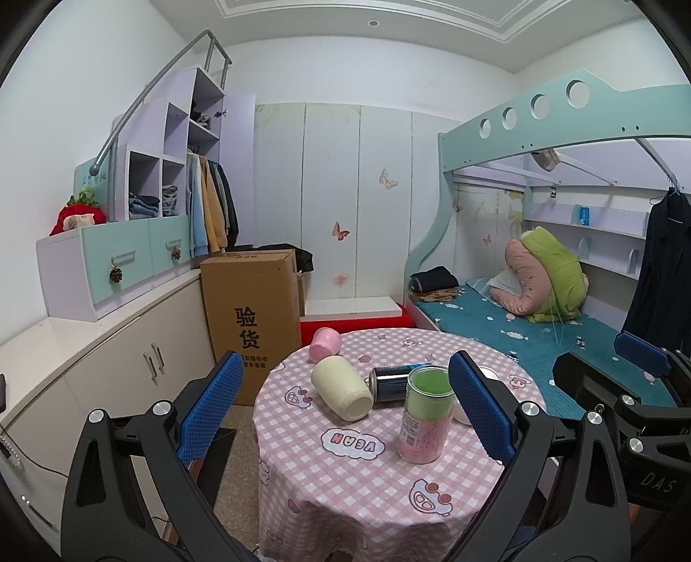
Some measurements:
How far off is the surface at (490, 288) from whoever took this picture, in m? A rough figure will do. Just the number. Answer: 1.7
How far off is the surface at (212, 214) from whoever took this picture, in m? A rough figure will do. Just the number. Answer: 1.3
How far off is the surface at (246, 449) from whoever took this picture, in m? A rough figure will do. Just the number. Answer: 1.0
